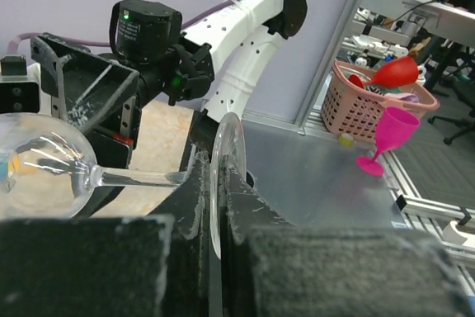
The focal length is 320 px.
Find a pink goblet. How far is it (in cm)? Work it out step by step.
Location: (398, 125)
Edges: (369, 173), (406, 110)
Apparent span = √((406 - 369)² + (173 - 110)²) = 73 px
Real span ≈ 18.5 cm
Depth = focal length × real span / apparent span = 320 × 18.5 / 73 = 81.1 cm
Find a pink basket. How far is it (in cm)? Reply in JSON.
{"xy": [353, 110], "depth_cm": 90.2}
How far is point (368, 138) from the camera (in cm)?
93.5
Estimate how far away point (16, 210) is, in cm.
16.8
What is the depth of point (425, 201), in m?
0.760
